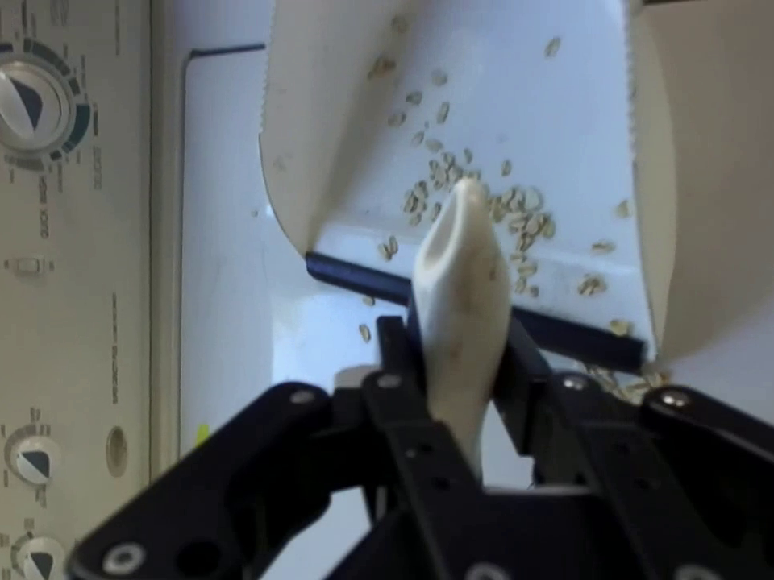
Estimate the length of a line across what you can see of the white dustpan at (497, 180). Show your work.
True size ≈ 19.8 cm
Edge pixels: (266, 180), (673, 180)
Apparent size = 673 - 266 = 407 px
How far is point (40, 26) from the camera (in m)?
0.439
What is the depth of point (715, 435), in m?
0.108
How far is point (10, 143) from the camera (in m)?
0.450
